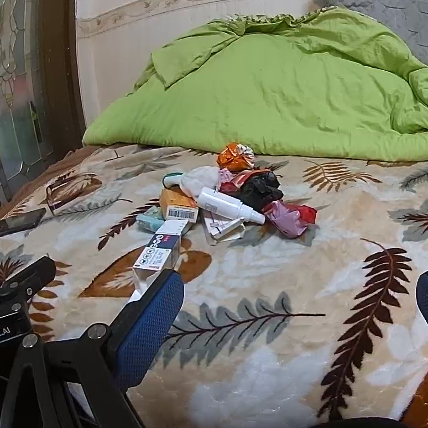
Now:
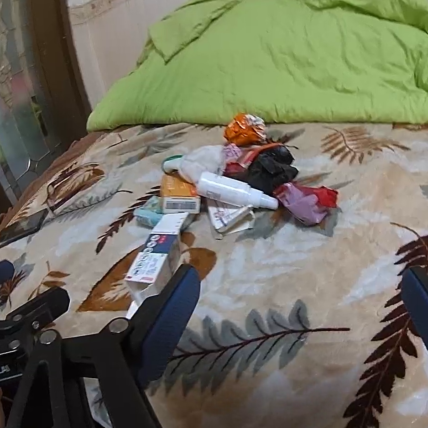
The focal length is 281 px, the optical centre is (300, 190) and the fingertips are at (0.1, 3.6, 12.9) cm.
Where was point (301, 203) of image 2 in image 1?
[286, 218]
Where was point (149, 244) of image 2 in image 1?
[154, 241]
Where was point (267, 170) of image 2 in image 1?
[258, 190]
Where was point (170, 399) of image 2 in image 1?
[167, 371]
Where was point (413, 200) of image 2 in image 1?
[380, 222]
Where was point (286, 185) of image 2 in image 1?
[274, 202]
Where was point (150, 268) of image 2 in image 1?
[156, 259]
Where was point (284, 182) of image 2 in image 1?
[273, 200]
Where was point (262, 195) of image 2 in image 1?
[252, 211]
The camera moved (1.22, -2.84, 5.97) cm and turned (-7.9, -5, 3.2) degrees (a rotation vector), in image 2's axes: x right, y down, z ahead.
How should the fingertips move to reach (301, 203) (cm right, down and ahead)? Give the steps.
In image 1: (286, 218)
Lens distortion: small
Without the rotation = (286, 218) rotated by (7.9, 5, -3.2) degrees = (311, 179)
Parallax in y = 179 - 203 = -24 px
Pixels from centre = 179 - 190 = -11 px
Depth = (focal length * move down - pixels from centre * move ahead) / parallax = (281 * (-2.84) - (-11) * 5.97) / (-24) = (-798.04 - (-65.67)) / (-24) = -732.37 / (-24) = 30.5 cm
Right of the camera = (x - centre x) * depth / focal length = (301 - 300) * 30.5 / 281 = 0.1 cm
Down from the camera = (y - centre y) * depth / focal length = (203 - 190) * 30.5 / 281 = 1.4 cm
Offset = (right, down, depth) - fingertips = (0.1, 1.4, 30.5) - (0.1, 3.6, 12.9) = (0.0, -2.2, 17.6) cm
Would the fingertips close on that exact spot? no
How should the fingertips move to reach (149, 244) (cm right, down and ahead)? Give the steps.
In image 1: (154, 241)
Lens distortion: large, but it has little effect on this depth
Without the rotation = (154, 241) rotated by (7.9, 5, -3.2) degrees = (188, 207)
Parallax in x = 188 - 149 = 39 px
Pixels from centre = 188 - 300 = -112 px
Depth = (focal length * move right - pixels from centre * move ahead) / parallax = (281 * 1.22 - (-112) * 5.97) / 39 = (342.82 - (-668.64)) / 39 = 1011.46 / 39 = 25.9 cm
Right of the camera ≈ -15.8 cm
Down from the camera ≈ 5.6 cm
Offset = (right, down, depth) - fingertips = (-15.8, 5.6, 25.9) - (0.1, 3.6, 12.9) = (-15.9, 2.0, 13.0) cm
Would the fingertips close on that exact spot? no
